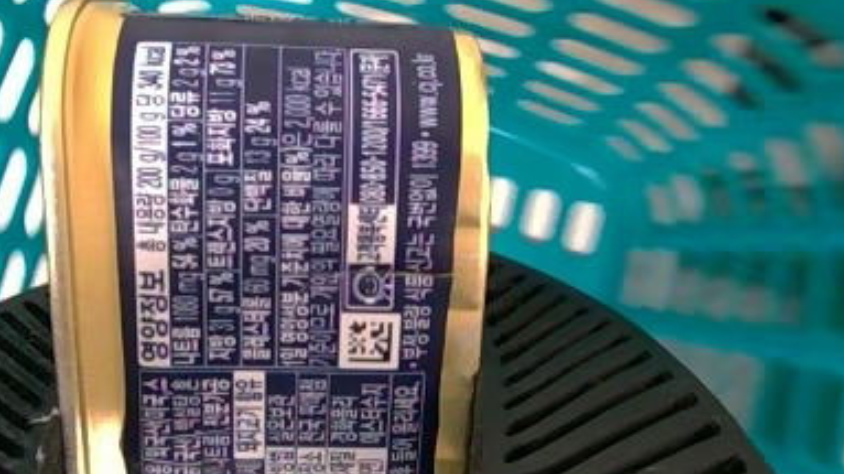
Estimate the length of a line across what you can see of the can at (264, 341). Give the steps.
Real size ≈ 4.9 cm
Opposite edges: (56, 349), (479, 333)
Size in the image = sqrt((479 - 56)^2 + (349 - 333)^2) = 423 px
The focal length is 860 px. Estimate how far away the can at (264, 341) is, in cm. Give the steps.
Distance from the camera = focal length * real size / size in the image = 860 * 4.9 / 423 = 10.0 cm
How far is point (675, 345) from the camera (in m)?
0.279
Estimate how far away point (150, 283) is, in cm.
9.7
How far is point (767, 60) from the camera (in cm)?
21.6
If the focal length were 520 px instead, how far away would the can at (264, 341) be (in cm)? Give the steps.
Distance from the camera = focal length * real size / size in the image = 520 * 4.9 / 423 = 6.0 cm
